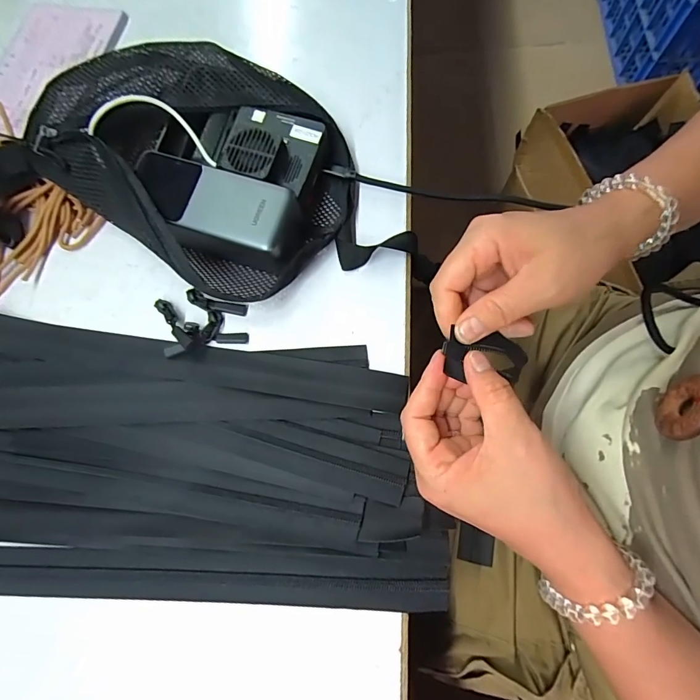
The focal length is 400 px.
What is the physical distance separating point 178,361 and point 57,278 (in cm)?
14.0

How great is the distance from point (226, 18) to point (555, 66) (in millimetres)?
1544

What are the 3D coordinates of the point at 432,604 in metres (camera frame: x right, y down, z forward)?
(0.054, 0.167, 0.265)

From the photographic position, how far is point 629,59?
50.91 inches

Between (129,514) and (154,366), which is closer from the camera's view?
(129,514)

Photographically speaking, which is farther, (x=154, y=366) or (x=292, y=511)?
(x=154, y=366)

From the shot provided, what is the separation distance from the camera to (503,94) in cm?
159.8

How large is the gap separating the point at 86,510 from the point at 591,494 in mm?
348

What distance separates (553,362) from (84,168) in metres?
0.442

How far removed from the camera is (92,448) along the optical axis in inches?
11.48

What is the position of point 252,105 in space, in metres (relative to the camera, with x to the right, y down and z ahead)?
(-0.080, -0.202, 0.334)

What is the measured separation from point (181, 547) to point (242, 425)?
0.089 m

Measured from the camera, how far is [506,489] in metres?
0.215

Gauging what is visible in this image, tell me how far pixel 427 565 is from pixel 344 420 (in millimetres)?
110

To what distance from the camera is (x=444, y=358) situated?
248mm

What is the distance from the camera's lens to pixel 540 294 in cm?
22.8

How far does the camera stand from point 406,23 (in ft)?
1.327

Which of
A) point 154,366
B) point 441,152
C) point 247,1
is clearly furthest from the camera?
point 441,152

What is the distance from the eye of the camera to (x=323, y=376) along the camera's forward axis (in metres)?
0.306

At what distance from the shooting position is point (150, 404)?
0.984 ft

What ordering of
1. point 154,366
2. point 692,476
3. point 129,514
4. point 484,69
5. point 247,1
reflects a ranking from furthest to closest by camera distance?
point 484,69, point 247,1, point 154,366, point 129,514, point 692,476

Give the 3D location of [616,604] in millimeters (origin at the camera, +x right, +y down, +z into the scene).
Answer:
(132, 125, 199)

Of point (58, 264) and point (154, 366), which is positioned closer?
point (154, 366)
